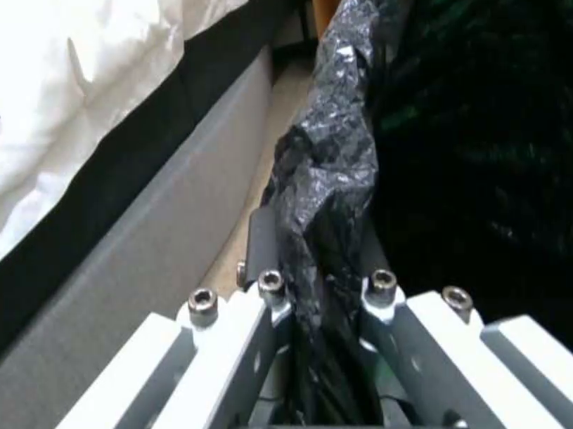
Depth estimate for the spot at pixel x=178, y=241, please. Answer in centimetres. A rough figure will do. 59 centimetres
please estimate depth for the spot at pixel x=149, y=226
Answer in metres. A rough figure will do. 0.52 metres
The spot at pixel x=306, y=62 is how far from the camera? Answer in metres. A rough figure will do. 1.41 metres
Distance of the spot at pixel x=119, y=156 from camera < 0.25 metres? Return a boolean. False
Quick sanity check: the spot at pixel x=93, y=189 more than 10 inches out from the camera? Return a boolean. True
